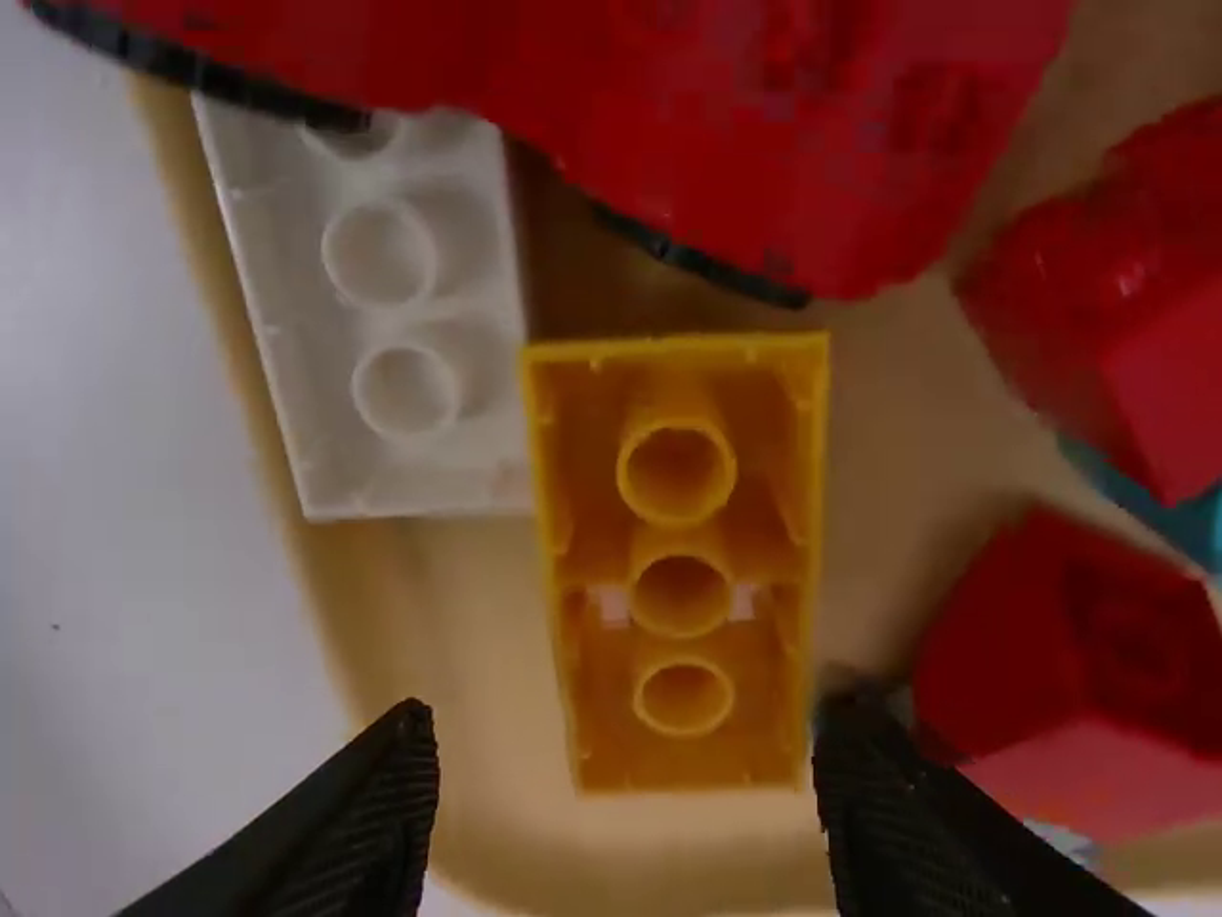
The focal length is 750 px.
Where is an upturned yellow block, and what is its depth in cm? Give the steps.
Pixel: (678, 537)
Edges: (548, 568), (819, 560)
Span in pixels = √((819 - 548)² + (568 - 560)²) = 271 px
Real span ≈ 3.2 cm
Distance from the camera = focal length × real span / span in pixels = 750 × 3.2 / 271 = 8.9 cm
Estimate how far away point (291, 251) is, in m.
0.086
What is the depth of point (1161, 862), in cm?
13.6
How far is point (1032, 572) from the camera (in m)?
0.106
